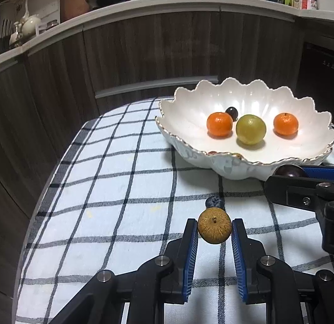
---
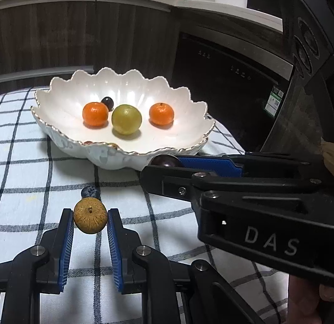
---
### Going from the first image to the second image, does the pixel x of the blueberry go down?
yes

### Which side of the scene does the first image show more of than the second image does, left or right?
left

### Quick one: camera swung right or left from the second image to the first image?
left

